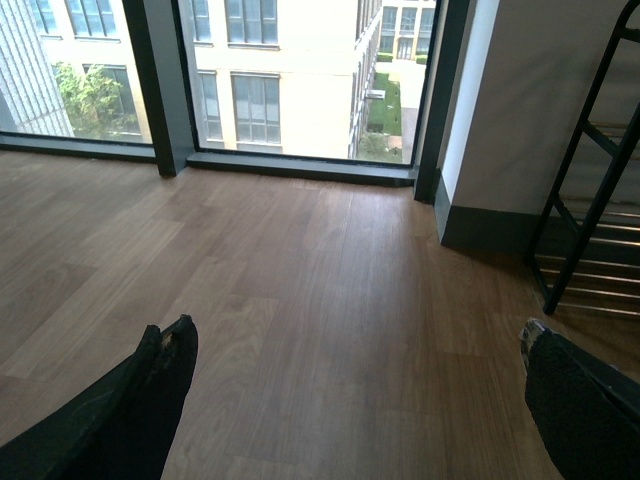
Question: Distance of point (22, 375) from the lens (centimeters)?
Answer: 67.1 centimetres, roughly.

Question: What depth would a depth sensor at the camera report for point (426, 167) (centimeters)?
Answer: 118.6 centimetres.

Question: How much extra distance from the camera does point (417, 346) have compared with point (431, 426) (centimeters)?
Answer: 12.4 centimetres.

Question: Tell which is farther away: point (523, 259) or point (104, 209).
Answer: That's point (104, 209).

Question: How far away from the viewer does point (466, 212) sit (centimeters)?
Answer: Approximately 95.8 centimetres.

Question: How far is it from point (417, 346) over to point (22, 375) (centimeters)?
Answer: Looks like 68.6 centimetres.

